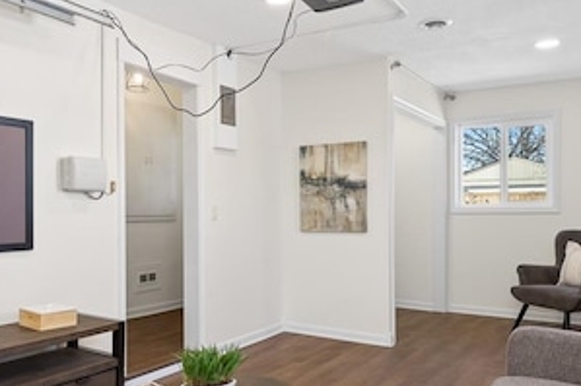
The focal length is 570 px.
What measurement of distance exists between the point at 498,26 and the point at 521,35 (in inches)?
14.6

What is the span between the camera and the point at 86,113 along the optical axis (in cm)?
326

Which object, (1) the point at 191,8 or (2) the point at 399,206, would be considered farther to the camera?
(2) the point at 399,206

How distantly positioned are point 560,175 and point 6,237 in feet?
17.5

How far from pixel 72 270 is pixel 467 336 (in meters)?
3.64

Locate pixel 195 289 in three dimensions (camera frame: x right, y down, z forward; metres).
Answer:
(-0.73, 0.73, 4.20)

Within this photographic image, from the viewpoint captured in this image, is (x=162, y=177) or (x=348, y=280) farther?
(x=162, y=177)

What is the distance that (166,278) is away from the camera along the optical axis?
6400 mm

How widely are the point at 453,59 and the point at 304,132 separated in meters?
1.42

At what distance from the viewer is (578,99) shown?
6.07 m

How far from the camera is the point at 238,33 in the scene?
4169mm

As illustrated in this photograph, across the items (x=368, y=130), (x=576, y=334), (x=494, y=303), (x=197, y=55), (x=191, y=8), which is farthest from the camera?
(x=494, y=303)

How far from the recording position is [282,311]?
532cm

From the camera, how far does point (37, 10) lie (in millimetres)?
2666

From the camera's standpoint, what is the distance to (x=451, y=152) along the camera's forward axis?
6.59 meters

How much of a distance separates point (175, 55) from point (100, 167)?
1.21 m

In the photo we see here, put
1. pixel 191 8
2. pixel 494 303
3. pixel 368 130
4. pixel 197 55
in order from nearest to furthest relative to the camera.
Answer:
1. pixel 191 8
2. pixel 197 55
3. pixel 368 130
4. pixel 494 303

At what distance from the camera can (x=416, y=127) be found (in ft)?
22.6

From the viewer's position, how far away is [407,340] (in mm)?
5075

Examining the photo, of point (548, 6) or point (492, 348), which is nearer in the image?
point (548, 6)

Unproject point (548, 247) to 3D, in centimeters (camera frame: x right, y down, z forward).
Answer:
(258, 57, 613)

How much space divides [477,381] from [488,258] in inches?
103

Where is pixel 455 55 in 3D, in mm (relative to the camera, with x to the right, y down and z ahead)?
(1353, -1148, 5042)
